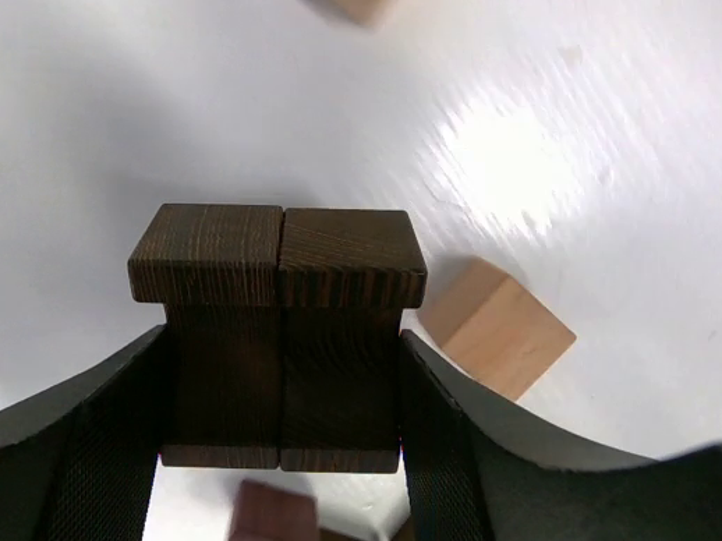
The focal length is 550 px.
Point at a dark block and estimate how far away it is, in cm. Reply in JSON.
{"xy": [273, 531], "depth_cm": 17.9}
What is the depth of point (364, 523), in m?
0.204
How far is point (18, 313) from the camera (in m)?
0.185
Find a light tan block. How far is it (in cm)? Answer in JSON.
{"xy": [488, 322], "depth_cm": 15.9}
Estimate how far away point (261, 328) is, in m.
0.125
